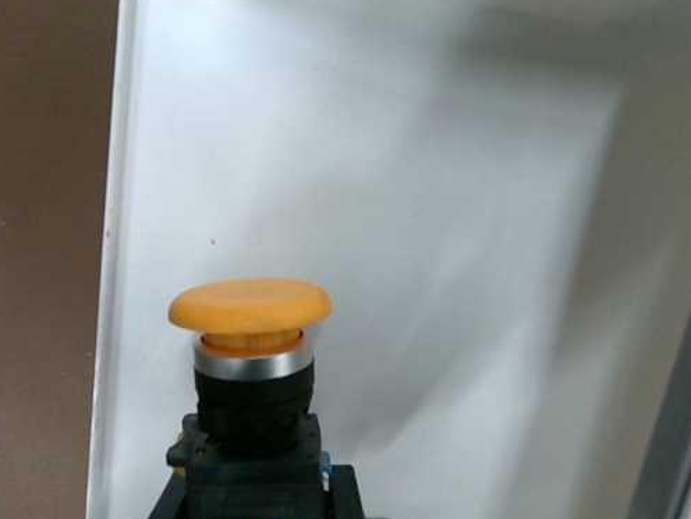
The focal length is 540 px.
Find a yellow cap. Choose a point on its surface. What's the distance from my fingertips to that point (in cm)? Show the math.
Where the fingertips would meet: pixel (263, 493), depth ≈ 16.4 cm
Yellow cap: pixel (247, 316), depth ≈ 12.3 cm
Forward = object depth - fingertip depth = 12.3 - 16.4 = -4.1 cm
Right of the fingertips ≈ -0.1 cm
Down from the fingertips ≈ -5.5 cm
Straight-line distance = sqrt(forward^2 + right^2 + down^2) = sqrt((-4.1)^2 + (-0.1)^2 + (-5.5)^2) = 6.9 cm
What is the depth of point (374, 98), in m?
0.179
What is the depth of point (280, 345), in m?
0.129
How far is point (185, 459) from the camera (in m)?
0.128
